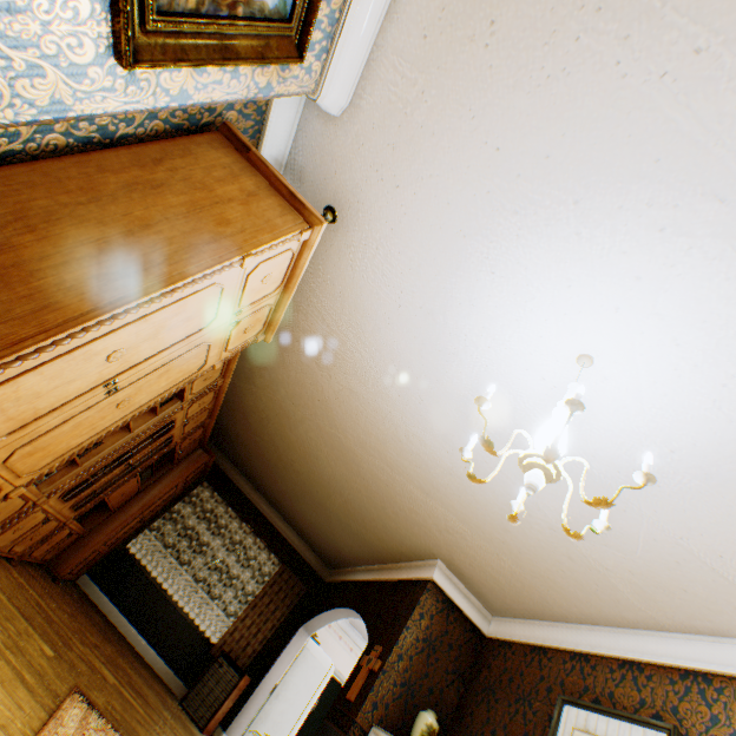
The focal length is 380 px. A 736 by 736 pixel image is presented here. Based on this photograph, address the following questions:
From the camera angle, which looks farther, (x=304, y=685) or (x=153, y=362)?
(x=304, y=685)

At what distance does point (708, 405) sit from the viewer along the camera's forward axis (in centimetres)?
224

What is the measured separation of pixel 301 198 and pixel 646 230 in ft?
6.37

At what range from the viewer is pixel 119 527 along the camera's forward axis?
5650 millimetres

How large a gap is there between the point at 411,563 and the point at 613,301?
4875 millimetres

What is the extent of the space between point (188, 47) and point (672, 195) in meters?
2.30

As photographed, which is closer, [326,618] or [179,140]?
[179,140]

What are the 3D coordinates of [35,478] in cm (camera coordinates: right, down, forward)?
(-199, 66, 225)

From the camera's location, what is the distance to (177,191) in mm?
2031

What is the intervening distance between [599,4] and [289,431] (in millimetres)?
5383

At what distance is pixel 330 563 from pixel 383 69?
847cm

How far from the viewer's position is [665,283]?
6.70ft

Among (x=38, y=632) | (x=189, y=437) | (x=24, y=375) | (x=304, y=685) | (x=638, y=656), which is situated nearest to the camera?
(x=24, y=375)

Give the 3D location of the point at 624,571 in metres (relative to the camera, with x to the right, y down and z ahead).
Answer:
(2.24, 1.77, 3.33)

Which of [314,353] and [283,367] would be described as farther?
[283,367]

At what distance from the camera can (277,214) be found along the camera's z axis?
229cm

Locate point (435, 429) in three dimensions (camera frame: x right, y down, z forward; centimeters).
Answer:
(68, 62, 379)

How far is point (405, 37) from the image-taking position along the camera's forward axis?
6.97 ft

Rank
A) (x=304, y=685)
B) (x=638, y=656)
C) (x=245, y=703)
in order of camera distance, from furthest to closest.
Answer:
1. (x=304, y=685)
2. (x=245, y=703)
3. (x=638, y=656)

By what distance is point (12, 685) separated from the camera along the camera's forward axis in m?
2.12

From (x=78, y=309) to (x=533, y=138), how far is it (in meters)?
2.36

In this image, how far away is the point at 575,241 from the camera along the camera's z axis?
2.18 metres

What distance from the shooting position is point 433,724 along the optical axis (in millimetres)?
4040
